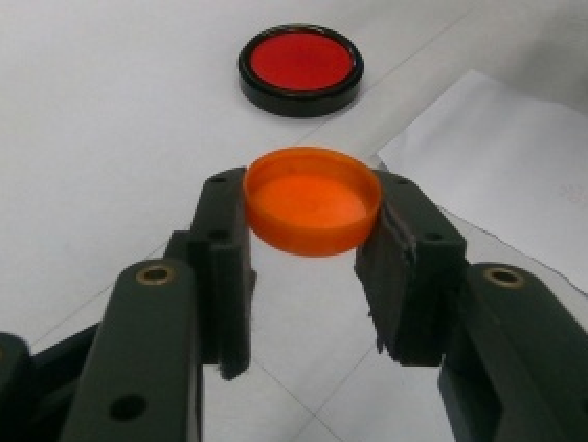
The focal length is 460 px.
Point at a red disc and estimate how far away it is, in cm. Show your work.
Position in the image: (300, 61)
Opposite edges: (252, 61), (352, 61)
Size in pixels = 352 − 252 = 100 px
Actual size ≈ 5.5 cm
Distance from the camera = focal length × actual size / size in pixels = 460 × 5.5 / 100 = 25.3 cm
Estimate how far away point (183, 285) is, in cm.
6.8
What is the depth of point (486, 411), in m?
0.066
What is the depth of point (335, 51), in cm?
25.4
